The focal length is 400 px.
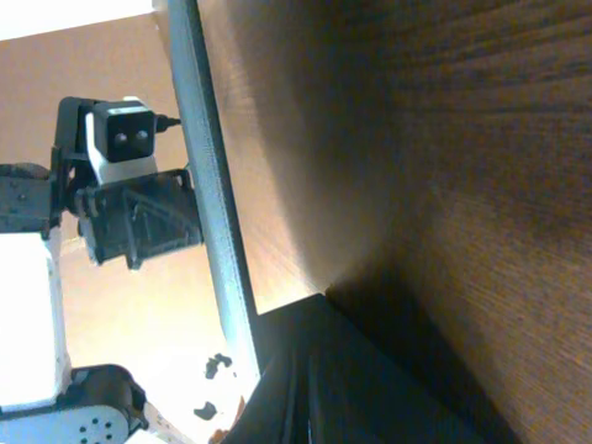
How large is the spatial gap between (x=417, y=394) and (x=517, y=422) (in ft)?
0.186

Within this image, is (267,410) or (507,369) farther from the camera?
(507,369)

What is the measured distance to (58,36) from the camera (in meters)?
0.864

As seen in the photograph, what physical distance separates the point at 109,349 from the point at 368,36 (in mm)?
1026

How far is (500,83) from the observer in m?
0.098

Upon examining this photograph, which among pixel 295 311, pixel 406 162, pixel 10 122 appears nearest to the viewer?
pixel 406 162

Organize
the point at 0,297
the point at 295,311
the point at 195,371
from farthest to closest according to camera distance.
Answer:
the point at 195,371
the point at 0,297
the point at 295,311

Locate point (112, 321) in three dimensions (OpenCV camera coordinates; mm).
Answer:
(-439, 238, 964)

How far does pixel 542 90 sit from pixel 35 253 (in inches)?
16.55

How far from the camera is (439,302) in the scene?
0.159 meters

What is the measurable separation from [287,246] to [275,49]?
0.611 feet

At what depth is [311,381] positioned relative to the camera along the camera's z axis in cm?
7.5

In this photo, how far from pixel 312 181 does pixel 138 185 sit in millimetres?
160

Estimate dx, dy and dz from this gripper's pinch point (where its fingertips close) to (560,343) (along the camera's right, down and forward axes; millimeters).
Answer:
(71, -1, 12)

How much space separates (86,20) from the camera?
81.6cm

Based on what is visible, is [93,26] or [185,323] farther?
[185,323]

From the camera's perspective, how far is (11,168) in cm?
36.7

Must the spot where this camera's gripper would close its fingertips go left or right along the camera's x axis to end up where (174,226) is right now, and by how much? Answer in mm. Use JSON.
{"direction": "left", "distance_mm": 101}

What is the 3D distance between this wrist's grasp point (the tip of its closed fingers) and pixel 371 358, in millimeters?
139

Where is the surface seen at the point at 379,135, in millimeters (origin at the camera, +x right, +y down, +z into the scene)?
(33, -35, 160)

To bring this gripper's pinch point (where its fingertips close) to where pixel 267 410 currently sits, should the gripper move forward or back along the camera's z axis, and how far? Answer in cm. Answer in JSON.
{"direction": "back", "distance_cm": 3.0}

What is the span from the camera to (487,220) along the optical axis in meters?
0.119

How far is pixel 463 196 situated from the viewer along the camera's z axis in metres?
0.125

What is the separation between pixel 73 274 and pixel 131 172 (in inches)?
27.86

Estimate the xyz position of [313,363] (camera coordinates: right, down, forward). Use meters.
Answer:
(0.004, 0.029, 0.082)

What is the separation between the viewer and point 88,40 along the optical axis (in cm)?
88.0

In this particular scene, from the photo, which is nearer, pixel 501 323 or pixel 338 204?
pixel 501 323
